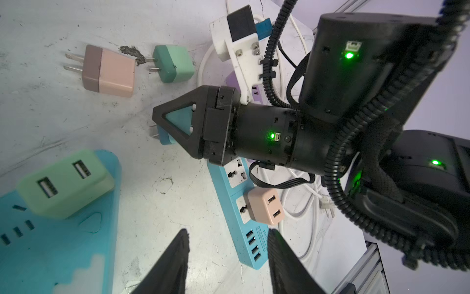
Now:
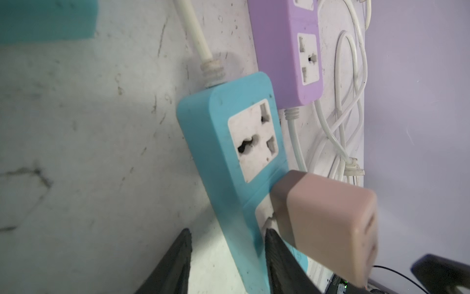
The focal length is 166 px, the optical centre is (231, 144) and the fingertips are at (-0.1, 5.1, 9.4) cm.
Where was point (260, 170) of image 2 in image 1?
[237, 184]
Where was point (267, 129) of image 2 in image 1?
[241, 168]
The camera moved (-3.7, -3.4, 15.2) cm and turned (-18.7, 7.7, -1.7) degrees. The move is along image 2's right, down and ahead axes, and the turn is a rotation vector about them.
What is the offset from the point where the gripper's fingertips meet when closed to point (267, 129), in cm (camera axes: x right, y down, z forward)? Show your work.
Same point in image 1: (241, 168)
Lens distortion: small
Without the rotation = (241, 168) rotated by (18.7, -7.7, 1.7) degrees = (219, 113)
Shift in x = 219 - 267 = -48 px
Pixels from centre = 219 - 231 = -12 px
Depth = (focal length * move right - pixels from centre * move ahead) / shift = (166 * (-3.7) - (-12) * 15.2) / (-48) = (-614.2 - (-182.4)) / (-48) = -431.8 / (-48) = 9.0 cm
Right of the camera = (x - centre x) * depth / focal length = (267 - 231) * 9.0 / 166 = 2.0 cm
Down from the camera = (y - centre y) * depth / focal length = (129 - 144) * 9.0 / 166 = -0.8 cm
From the fingertips = (right, down, depth) - fingertips = (2.0, -0.8, 9.0) - (-0.1, 5.1, 9.4) = (2.1, -5.9, -0.4) cm
Between the fingers? no
